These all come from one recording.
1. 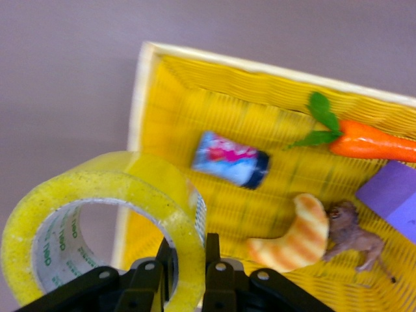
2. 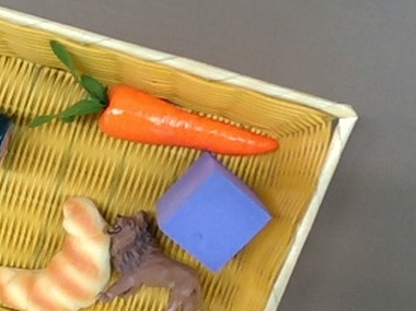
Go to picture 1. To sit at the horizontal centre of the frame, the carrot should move left.
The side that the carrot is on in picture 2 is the left.
